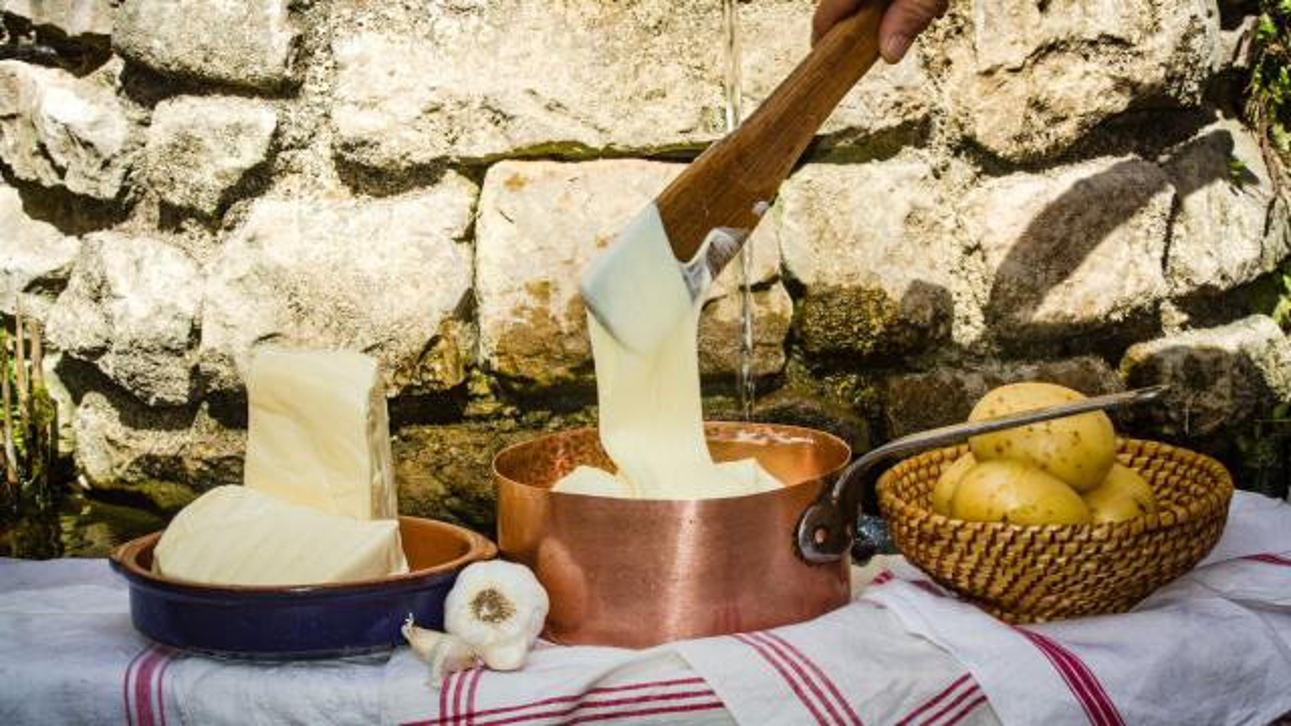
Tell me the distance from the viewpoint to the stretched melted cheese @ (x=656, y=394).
Roughly 1.183 m.
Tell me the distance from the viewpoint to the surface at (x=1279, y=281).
Roughly 1.586 m.
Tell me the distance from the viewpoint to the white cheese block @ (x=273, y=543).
Roughly 1.086 m.
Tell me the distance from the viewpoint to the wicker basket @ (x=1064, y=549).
Roughly 1.097 m.
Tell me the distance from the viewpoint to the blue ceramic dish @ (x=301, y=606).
Roughly 1.056 m.
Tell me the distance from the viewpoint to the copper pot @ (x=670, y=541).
Roughly 1.091 m.
